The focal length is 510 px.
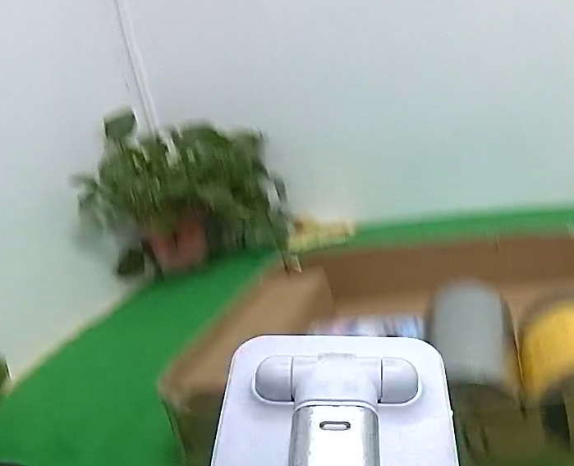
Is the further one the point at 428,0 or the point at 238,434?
the point at 428,0

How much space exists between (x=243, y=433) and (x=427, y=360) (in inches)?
2.18

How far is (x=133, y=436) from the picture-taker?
1.659 ft

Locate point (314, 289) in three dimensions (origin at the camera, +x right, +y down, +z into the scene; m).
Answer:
(0.034, 0.071, 0.637)

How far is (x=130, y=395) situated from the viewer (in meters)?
0.610

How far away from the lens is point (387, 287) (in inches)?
26.70

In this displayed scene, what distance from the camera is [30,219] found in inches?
37.05

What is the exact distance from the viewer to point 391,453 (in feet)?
0.365

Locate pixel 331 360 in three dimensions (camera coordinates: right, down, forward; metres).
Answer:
(0.012, 0.034, 0.131)

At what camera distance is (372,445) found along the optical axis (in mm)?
108

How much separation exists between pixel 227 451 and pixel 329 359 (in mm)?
36

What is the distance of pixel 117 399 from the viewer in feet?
2.002

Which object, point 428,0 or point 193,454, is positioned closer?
point 193,454

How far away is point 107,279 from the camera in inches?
43.28

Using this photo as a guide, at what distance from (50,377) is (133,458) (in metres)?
0.398

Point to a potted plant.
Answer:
(182, 194)

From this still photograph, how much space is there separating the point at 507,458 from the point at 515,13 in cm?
88.9
